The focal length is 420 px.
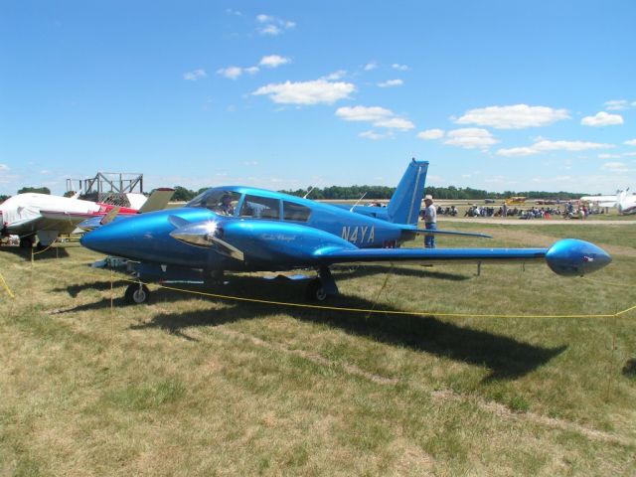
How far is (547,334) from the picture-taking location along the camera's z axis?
682 centimetres

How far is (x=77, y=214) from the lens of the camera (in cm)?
1602

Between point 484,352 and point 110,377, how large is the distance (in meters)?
4.94

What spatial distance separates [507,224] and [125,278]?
117ft

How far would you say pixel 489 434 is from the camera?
3.94 m

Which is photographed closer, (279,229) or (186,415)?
(186,415)

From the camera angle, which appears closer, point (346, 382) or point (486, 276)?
point (346, 382)

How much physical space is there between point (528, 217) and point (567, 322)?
4688cm

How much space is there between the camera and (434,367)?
17.9 ft

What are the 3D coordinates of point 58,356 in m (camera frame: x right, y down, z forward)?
(-3.43, 1.56, 5.55)

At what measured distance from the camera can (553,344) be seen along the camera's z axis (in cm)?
636

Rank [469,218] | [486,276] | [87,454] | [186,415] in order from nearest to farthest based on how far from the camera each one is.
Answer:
1. [87,454]
2. [186,415]
3. [486,276]
4. [469,218]

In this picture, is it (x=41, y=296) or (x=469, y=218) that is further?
(x=469, y=218)

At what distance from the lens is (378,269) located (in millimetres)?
12664

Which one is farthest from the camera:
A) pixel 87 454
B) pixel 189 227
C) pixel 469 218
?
pixel 469 218

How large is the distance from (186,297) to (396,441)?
242 inches

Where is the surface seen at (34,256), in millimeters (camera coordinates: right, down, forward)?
(-9982, 647, 14766)

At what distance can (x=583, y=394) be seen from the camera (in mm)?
4797

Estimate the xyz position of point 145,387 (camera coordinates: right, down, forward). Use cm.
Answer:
(-192, 165, 467)

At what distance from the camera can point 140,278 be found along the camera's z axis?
7.98 metres

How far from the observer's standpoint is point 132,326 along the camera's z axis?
6836mm

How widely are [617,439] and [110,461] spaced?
4514 millimetres

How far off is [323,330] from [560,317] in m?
4.28
